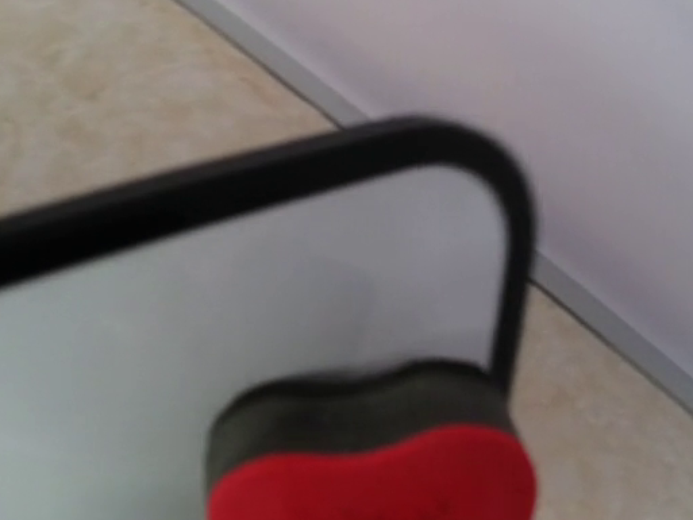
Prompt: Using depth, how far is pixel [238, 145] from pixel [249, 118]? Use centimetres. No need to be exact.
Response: About 2 cm

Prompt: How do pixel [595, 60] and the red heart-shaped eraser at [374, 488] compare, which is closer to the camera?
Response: The red heart-shaped eraser at [374, 488]

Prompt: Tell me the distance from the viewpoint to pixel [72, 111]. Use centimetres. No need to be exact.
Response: About 36 cm

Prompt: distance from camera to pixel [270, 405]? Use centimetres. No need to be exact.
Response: About 8 cm

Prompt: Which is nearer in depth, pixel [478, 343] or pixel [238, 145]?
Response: Pixel [478, 343]

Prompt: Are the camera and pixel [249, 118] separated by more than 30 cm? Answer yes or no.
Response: Yes

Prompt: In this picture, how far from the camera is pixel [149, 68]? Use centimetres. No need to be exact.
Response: About 39 cm

